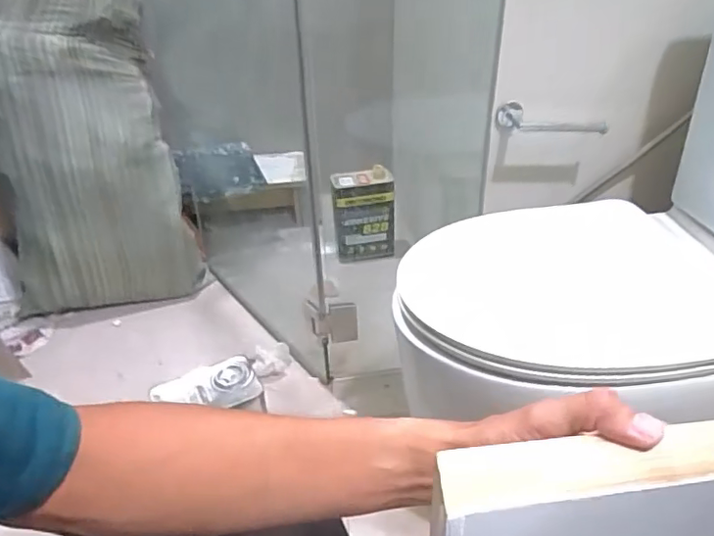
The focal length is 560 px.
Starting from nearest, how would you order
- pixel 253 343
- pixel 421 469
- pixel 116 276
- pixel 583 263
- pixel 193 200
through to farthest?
pixel 421 469
pixel 583 263
pixel 253 343
pixel 116 276
pixel 193 200

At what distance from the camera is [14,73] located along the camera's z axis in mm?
1343

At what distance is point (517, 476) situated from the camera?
263mm

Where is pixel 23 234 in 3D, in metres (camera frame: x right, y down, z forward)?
(-0.808, -0.080, 1.407)

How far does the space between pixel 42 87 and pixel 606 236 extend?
1.293m

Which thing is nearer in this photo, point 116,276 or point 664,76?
point 664,76

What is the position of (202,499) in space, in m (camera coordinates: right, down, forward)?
(-0.092, 0.138, 0.339)

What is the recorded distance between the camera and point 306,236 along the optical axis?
1.824 m

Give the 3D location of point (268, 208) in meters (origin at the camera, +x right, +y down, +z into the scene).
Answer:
(-0.288, -0.198, 1.873)

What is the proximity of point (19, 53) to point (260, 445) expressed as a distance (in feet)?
4.475

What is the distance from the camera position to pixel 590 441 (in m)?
0.275

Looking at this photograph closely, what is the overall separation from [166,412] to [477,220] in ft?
2.007

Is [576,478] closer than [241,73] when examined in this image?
Yes

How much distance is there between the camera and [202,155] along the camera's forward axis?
181.8cm

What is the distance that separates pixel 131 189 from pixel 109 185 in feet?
0.168

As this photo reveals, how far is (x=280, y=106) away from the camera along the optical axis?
1856 mm

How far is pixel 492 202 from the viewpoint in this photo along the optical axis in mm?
1021

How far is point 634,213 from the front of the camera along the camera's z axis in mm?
854

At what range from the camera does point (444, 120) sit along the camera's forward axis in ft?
4.642

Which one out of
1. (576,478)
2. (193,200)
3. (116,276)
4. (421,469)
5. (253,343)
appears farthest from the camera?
(193,200)

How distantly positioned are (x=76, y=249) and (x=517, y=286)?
3.733 ft

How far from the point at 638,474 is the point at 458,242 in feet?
1.957

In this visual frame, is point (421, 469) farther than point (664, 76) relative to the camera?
No
